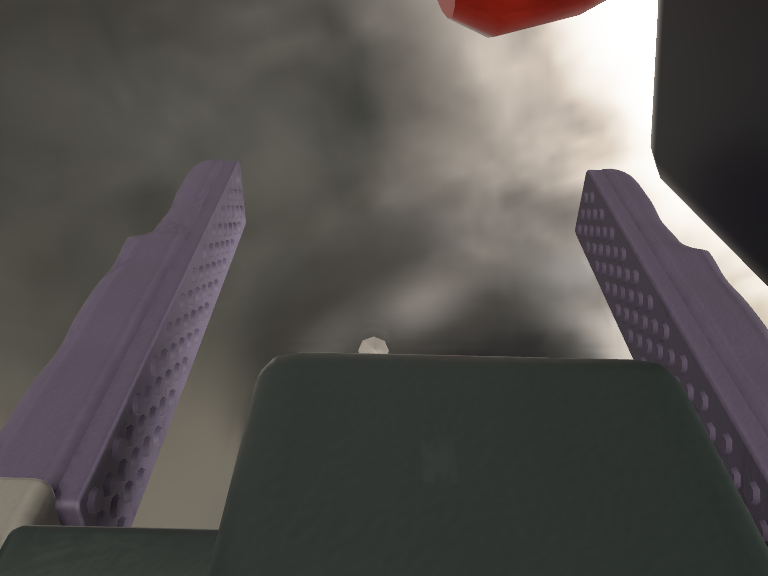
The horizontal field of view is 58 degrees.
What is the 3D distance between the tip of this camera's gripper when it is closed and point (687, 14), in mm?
69

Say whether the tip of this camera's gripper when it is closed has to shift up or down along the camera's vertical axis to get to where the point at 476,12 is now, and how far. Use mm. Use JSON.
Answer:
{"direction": "up", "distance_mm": 33}

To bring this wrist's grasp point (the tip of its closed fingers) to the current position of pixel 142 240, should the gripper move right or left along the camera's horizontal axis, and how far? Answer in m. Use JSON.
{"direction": "left", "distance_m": 0.051}

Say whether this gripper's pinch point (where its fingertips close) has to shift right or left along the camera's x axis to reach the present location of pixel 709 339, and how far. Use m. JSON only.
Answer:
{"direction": "right", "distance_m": 0.043}

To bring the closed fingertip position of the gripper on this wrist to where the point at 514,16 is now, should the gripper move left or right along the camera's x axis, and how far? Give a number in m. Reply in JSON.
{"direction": "right", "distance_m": 0.019}

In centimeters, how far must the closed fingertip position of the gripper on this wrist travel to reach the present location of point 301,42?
10.1

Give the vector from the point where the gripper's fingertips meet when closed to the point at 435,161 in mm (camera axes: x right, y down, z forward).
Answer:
(14, -28, 108)

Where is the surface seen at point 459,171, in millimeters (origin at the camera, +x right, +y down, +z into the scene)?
(30, -47, 279)

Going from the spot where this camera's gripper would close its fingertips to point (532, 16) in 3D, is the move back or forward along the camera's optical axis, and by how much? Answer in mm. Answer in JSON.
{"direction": "back", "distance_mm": 28}

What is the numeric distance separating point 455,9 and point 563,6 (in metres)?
0.021

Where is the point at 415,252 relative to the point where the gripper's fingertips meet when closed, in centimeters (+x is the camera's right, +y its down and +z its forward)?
(0.7, 0.7, 13.3)

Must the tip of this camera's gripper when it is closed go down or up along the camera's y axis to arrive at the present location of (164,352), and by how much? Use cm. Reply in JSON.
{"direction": "down", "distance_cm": 3.2}

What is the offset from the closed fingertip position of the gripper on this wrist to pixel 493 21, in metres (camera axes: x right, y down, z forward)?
(0.015, -0.031, -0.029)

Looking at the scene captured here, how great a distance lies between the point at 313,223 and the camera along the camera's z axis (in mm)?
283

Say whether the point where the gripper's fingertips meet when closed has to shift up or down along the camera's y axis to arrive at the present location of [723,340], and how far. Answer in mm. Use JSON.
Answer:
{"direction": "down", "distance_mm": 30}

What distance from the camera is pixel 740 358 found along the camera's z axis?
102mm

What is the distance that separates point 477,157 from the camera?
27.7 centimetres

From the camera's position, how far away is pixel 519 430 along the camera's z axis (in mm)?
45
